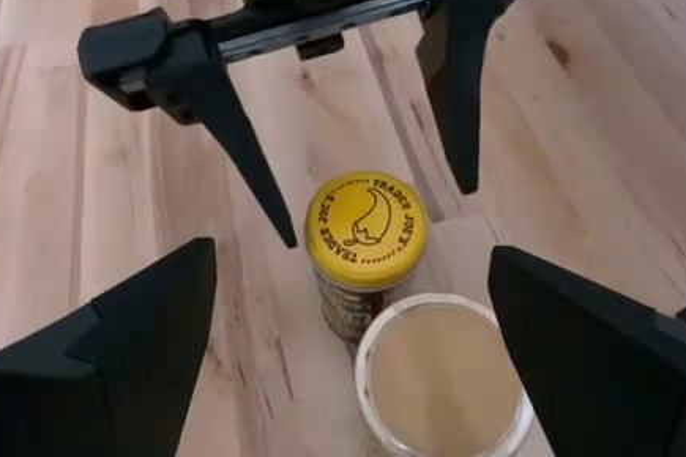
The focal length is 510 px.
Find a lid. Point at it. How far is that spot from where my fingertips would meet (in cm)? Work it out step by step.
Where the fingertips would meet: pixel (356, 264), depth ≈ 10.9 cm
Lid: pixel (366, 226), depth ≈ 19.9 cm
Forward = object depth - fingertip depth = 19.9 - 10.9 = 9.0 cm
Right of the fingertips ≈ 1.3 cm
Down from the fingertips ≈ 0.0 cm
Straight-line distance = √(forward² + right² + down²) = √(9.0² + 1.3² + 0.0²) = 9.1 cm
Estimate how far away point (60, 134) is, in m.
0.385
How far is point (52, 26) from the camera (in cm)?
45.4
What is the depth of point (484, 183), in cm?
32.8
